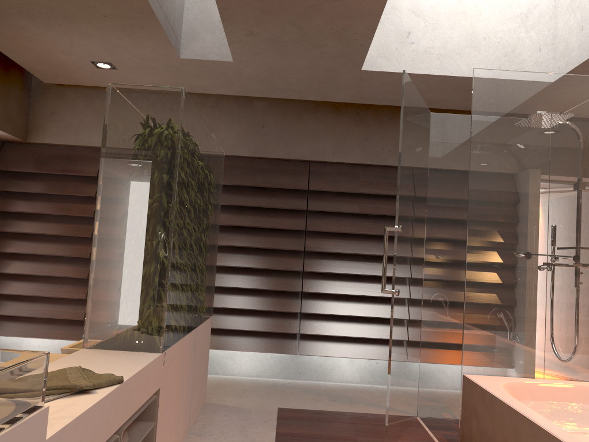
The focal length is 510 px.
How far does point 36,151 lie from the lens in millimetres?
4862

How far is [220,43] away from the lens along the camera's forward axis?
383 cm

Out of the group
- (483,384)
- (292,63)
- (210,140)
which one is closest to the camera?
(483,384)

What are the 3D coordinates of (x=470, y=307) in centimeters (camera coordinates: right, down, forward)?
(96, 47, 279)

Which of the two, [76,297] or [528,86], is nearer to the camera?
[528,86]

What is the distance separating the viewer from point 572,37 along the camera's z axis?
3.59 metres

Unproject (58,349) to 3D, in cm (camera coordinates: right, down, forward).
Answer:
(-221, 120, 479)

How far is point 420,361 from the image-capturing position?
364cm

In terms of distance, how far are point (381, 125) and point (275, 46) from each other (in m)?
1.70

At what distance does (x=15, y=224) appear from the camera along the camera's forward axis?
4.73 meters

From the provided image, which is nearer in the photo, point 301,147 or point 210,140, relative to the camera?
point 210,140

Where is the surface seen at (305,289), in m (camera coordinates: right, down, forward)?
(0.10, 0.63, 4.68)

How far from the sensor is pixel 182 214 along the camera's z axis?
2.46m

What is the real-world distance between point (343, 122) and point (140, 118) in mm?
2841

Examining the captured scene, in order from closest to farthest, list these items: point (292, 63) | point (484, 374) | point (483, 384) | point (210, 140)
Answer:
1. point (483, 384)
2. point (484, 374)
3. point (210, 140)
4. point (292, 63)

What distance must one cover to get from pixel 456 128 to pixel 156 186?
2393 mm

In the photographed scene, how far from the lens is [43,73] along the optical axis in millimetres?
4360

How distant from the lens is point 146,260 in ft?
7.47

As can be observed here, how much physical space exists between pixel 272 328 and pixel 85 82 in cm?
276

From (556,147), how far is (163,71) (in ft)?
9.64

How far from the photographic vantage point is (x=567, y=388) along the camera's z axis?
8.72ft

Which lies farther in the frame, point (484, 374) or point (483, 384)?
point (484, 374)

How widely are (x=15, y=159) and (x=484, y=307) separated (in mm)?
4304
